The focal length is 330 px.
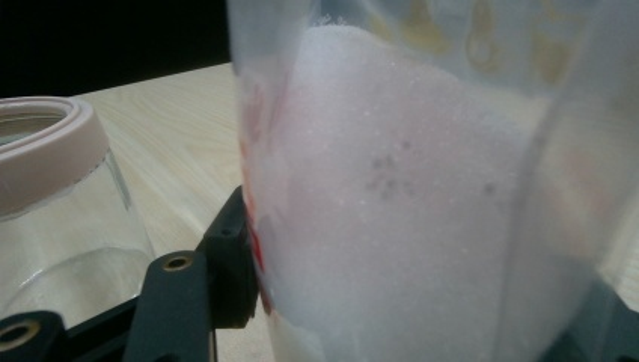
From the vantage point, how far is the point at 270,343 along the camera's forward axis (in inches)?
5.53

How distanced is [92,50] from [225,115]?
1.002 ft

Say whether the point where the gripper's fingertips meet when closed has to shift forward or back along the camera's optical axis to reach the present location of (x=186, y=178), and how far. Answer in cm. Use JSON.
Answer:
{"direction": "forward", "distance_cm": 15.0}

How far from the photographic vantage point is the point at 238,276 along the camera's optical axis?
0.073 m

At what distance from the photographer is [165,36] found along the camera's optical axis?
560 mm

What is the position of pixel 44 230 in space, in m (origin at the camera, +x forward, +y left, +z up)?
(0.109, 0.092, -0.016)

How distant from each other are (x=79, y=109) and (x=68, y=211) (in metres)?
0.041

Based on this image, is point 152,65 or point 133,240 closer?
point 133,240

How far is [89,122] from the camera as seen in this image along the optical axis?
0.404ft

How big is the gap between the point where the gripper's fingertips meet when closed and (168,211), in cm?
16.0

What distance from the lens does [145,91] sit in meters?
0.477

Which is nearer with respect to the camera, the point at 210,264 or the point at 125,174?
the point at 210,264

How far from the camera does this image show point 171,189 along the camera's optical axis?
0.822 ft

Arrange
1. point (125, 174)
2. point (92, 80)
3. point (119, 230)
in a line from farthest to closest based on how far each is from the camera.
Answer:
point (92, 80) > point (125, 174) > point (119, 230)

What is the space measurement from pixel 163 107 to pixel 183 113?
4.4 centimetres

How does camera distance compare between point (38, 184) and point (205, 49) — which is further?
point (205, 49)

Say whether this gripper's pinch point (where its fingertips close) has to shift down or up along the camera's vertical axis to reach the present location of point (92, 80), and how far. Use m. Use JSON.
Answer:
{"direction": "up", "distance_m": 0.168}

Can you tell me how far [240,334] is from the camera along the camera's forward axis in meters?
0.145

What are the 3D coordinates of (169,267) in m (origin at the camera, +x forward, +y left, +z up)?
(0.069, 0.031, -0.018)

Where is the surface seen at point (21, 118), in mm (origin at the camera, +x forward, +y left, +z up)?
(139, 127, 27)

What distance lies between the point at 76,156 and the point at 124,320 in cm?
7.8

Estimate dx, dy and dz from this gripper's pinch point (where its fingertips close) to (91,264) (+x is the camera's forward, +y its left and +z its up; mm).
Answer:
(15, 98, -26)

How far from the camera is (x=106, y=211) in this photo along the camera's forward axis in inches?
5.16

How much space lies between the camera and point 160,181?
0.261m

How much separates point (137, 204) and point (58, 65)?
413 mm

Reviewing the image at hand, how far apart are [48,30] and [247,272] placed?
59.4 cm

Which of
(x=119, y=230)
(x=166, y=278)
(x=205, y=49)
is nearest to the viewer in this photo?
(x=166, y=278)
